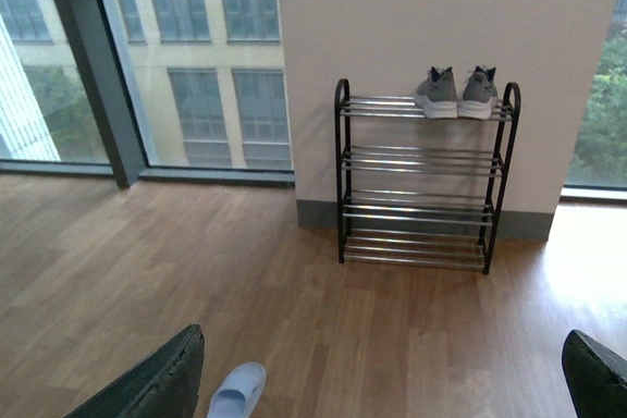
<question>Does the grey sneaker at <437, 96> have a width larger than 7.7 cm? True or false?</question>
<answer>True</answer>
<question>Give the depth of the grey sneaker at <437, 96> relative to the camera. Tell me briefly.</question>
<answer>Looks like 119.6 cm.</answer>
